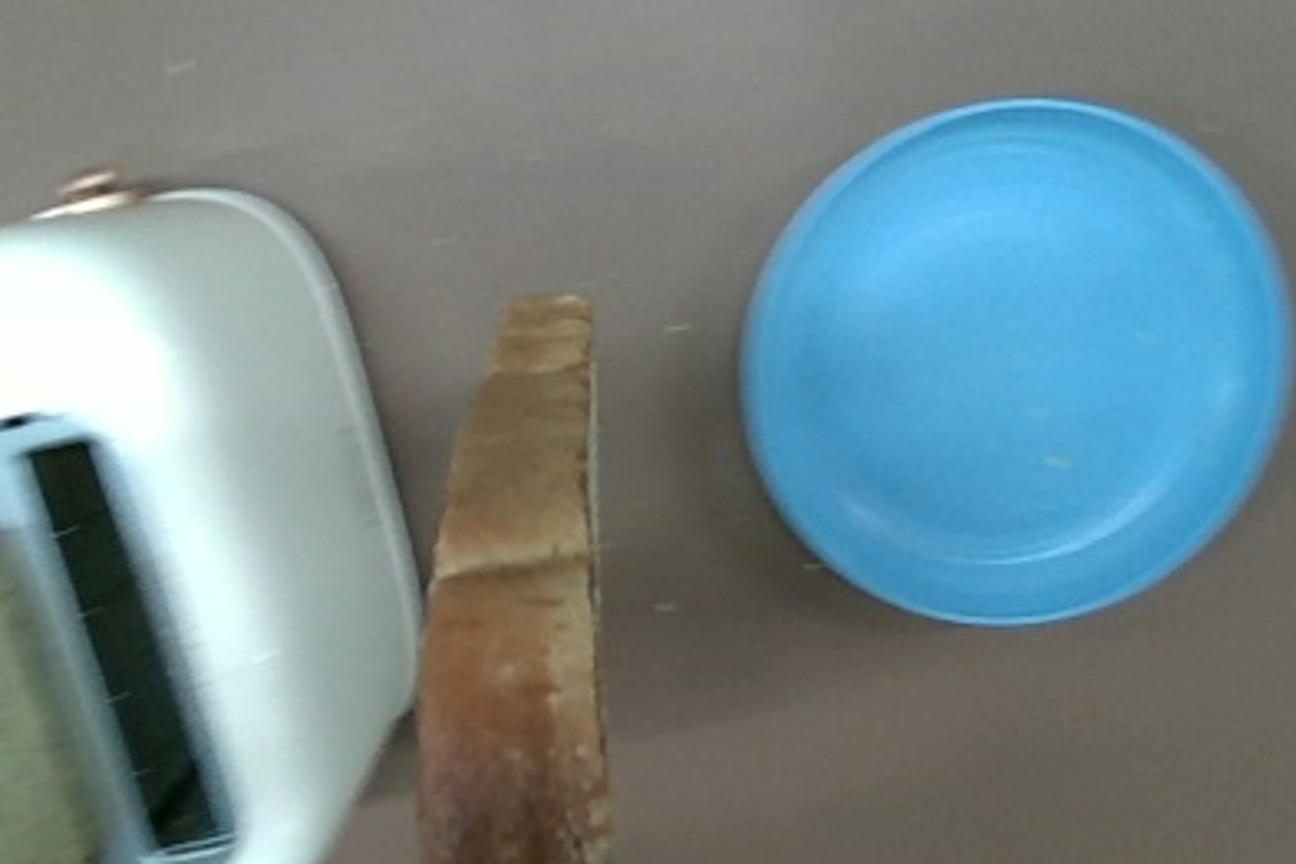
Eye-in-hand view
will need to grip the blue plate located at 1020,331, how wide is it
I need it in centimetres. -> 20.2 centimetres.
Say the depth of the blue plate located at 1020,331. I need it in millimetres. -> 486 millimetres.
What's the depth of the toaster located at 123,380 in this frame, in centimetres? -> 34.9 centimetres.
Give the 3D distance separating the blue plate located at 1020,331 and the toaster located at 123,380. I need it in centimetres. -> 32.2 centimetres.
